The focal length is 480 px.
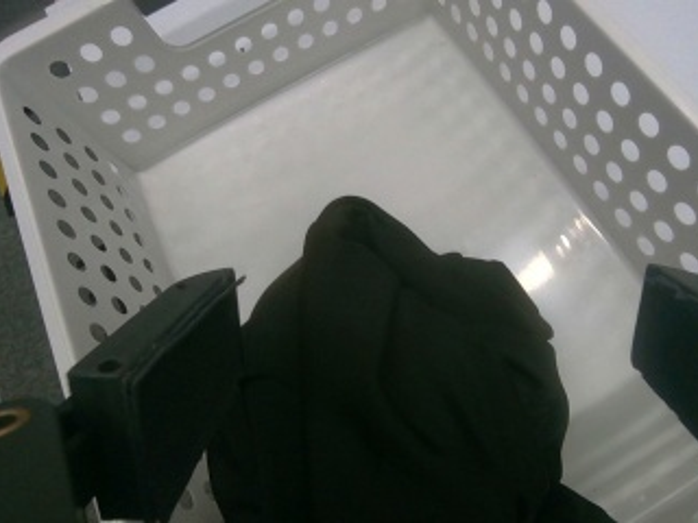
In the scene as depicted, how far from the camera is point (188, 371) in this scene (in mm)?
77

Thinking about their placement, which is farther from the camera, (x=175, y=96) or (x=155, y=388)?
(x=175, y=96)

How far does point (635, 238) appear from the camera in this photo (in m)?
0.188

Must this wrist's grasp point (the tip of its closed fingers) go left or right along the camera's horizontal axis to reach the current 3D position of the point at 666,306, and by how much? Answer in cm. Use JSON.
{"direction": "right", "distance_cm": 3.9}

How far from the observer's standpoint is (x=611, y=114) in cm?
16.6

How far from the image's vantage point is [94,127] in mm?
241

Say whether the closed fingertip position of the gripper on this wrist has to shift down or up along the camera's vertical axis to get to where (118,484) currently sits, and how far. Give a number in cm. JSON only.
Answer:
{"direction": "down", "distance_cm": 2.2}

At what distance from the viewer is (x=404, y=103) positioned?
0.829 ft

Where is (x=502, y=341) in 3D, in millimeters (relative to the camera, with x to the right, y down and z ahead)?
(46, 24, 137)

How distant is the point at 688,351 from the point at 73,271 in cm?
18.3

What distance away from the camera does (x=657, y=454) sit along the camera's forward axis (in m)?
0.180

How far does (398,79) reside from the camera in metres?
0.258

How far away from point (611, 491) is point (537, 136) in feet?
0.526

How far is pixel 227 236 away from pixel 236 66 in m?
0.087

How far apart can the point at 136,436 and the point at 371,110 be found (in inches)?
8.75

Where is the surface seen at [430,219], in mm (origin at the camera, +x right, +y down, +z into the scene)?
(41, -21, 230)

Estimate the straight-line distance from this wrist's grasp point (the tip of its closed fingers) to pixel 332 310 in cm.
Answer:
2.7

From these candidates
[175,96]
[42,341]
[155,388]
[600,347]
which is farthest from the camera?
[42,341]

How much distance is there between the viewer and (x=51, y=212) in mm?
181

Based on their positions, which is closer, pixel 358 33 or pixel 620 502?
pixel 620 502

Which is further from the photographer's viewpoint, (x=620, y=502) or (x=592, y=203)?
(x=592, y=203)

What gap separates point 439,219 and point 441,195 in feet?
0.042

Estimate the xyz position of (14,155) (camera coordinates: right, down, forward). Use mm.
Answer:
(-121, -39, 182)

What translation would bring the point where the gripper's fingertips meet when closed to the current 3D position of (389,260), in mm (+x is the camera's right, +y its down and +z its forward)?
(-7, -8, 31)

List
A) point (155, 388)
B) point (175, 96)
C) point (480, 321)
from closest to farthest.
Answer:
1. point (155, 388)
2. point (480, 321)
3. point (175, 96)

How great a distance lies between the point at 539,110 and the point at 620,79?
5.7 cm

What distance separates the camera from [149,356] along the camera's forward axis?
0.222 feet
